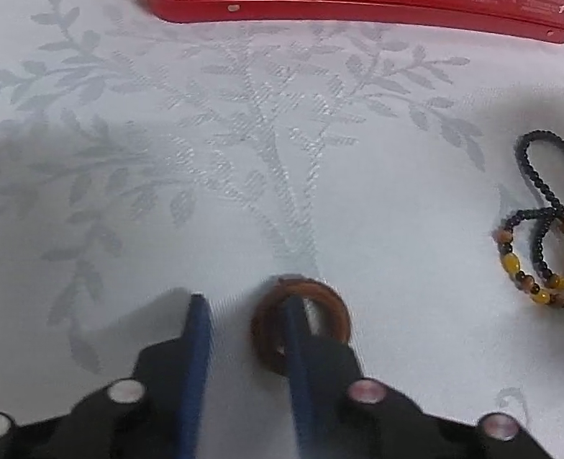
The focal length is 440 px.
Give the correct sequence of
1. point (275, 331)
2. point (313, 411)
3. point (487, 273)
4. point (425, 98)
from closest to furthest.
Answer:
point (313, 411) < point (275, 331) < point (487, 273) < point (425, 98)

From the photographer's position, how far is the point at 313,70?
0.532ft

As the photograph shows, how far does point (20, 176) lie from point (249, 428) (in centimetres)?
10.7

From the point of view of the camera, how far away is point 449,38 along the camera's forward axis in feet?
0.615

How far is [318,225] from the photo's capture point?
14.1cm

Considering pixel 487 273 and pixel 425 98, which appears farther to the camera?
pixel 425 98

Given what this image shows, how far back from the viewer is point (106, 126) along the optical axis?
0.453 ft

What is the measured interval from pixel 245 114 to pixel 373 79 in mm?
56

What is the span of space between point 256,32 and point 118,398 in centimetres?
14.3

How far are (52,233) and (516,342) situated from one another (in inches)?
6.38

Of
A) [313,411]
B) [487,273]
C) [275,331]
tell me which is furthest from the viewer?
[487,273]

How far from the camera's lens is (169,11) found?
0.504 ft

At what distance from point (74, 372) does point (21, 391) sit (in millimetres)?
18

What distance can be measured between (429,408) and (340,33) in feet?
0.485

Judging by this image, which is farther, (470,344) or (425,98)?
(425,98)

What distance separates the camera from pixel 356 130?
156 mm

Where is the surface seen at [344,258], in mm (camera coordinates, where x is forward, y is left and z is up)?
(139, -20, -9)

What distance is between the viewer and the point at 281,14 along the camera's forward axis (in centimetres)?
16.6

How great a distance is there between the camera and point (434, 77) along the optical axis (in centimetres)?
17.5

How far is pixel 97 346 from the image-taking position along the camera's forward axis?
11.6 cm

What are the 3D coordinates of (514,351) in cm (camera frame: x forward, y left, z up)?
(14.0, -8.5, -4.5)

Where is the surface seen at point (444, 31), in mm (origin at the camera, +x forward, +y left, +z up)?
(188, -81, 94)
